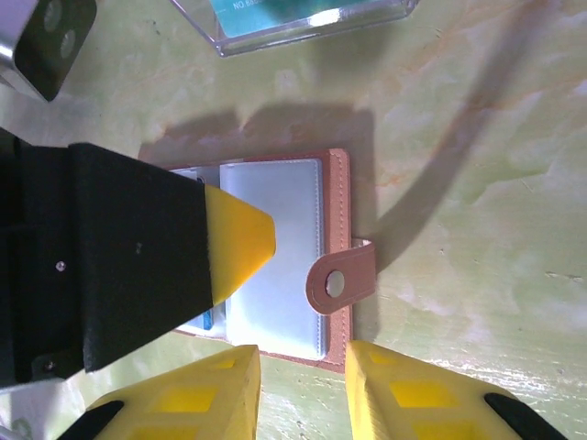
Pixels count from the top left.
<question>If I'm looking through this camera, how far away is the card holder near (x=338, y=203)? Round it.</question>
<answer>Roughly 6 in</answer>
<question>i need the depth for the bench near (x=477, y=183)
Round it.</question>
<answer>Roughly 5 in</answer>
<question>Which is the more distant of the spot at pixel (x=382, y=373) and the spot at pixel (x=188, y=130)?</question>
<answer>The spot at pixel (x=188, y=130)</answer>
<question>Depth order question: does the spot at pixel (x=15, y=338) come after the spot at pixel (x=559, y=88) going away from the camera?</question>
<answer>No</answer>
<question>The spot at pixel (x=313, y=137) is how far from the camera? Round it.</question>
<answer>Roughly 7 in</answer>
